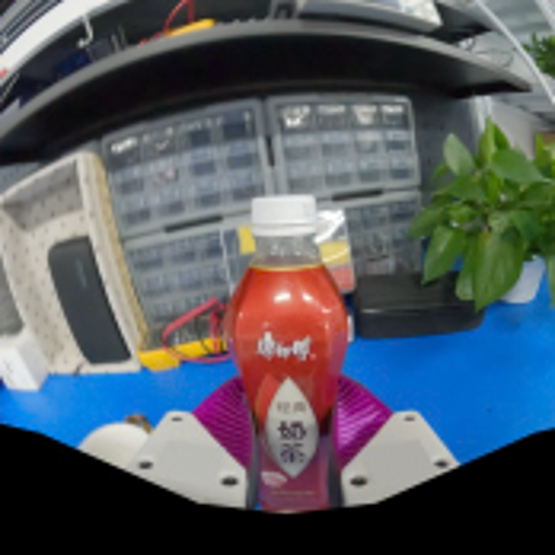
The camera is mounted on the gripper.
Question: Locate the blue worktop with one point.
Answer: x=409, y=384

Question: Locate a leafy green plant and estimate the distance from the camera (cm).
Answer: x=511, y=218, 24 centimeters

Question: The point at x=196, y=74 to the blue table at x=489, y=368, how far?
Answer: 61 centimeters

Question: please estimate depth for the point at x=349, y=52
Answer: 31 centimeters

